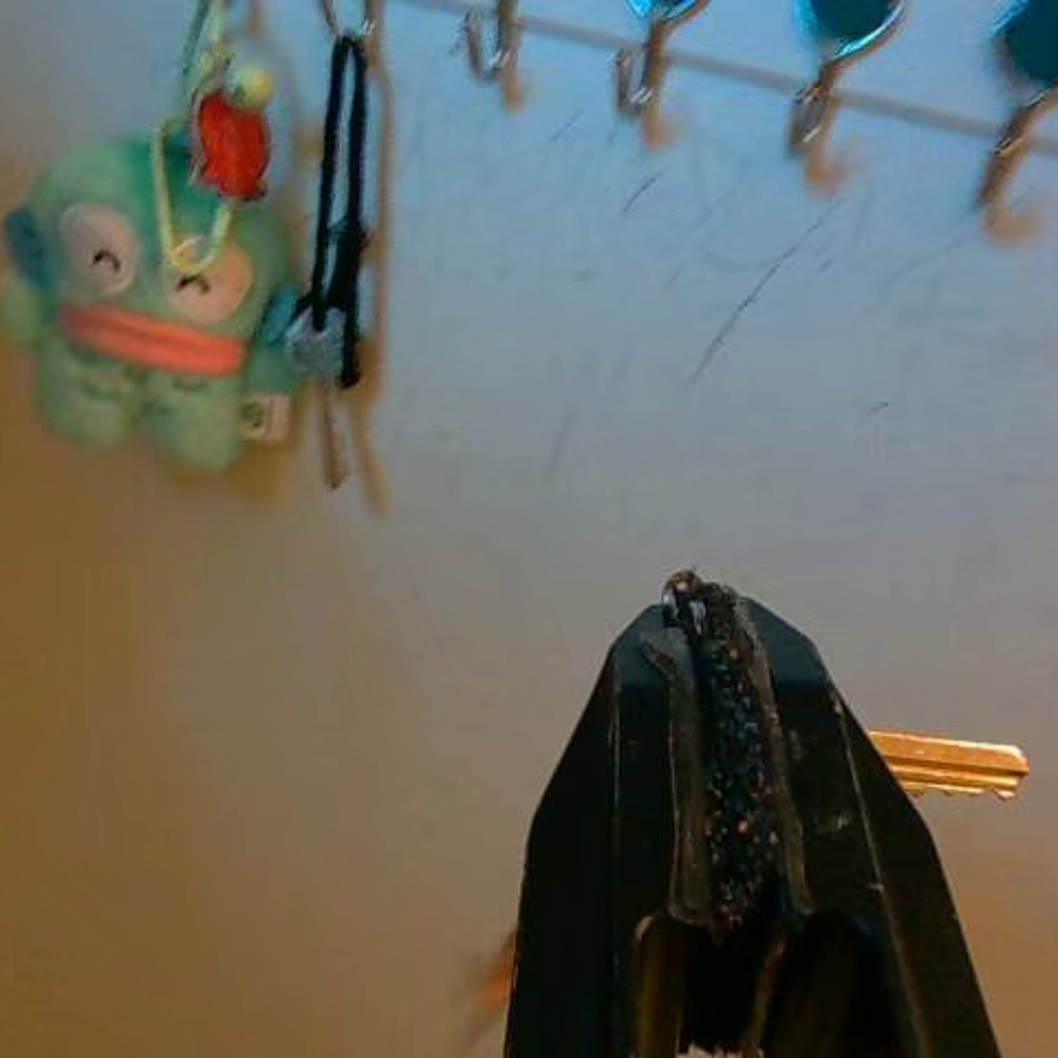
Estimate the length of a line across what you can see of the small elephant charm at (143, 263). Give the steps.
Real size ≈ 8.6 cm
Edge pixels: (133, 139), (158, 447)
Size in the image = √((158 - 133)² + (447 - 139)²) = 309 px
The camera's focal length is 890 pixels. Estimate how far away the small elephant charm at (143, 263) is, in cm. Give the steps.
Depth = focal length · real size / size in the image = 890 · 8.6 / 309 = 24.8 cm
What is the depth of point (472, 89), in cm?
22.6
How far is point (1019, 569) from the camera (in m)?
0.206
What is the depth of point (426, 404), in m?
0.260
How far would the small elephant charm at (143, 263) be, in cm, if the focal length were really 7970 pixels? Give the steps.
Depth = focal length · real size / size in the image = 7970 · 8.6 / 309 = 221.8 cm
